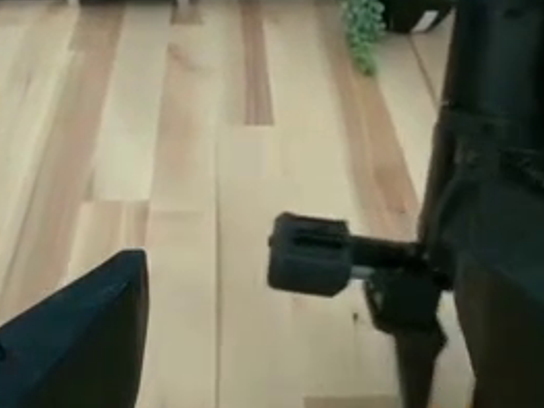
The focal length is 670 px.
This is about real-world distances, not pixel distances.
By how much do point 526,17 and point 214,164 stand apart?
10.56 inches

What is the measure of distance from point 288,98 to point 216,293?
0.676 feet

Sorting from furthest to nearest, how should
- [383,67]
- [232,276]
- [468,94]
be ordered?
[383,67], [232,276], [468,94]

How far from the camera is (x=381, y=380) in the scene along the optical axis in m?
0.36

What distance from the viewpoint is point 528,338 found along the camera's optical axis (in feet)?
0.28

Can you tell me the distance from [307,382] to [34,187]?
0.753 ft

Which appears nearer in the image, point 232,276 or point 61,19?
point 232,276

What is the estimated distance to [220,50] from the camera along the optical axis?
0.59 meters

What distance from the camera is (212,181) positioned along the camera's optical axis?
46.1cm

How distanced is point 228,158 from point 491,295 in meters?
0.39

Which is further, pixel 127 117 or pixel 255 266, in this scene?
pixel 127 117

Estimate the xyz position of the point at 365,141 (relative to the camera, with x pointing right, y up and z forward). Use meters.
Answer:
(0.069, 0.047, 0.501)

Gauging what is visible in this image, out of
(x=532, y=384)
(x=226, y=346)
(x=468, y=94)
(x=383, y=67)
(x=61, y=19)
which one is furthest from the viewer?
(x=61, y=19)

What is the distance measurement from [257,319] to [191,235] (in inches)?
3.01

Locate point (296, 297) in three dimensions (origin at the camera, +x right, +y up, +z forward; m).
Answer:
(0.014, -0.053, 0.392)

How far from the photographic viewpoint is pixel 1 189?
0.45 m

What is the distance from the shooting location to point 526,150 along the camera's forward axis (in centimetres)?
25.6

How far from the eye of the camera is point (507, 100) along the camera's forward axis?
255 mm

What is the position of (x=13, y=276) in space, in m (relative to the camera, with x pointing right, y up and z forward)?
(-0.154, -0.043, 0.394)

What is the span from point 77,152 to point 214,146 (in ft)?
0.33

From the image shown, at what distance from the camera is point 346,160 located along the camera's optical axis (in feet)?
1.59

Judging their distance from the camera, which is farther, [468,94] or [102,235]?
[102,235]

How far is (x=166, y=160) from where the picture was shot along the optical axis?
47.6 cm
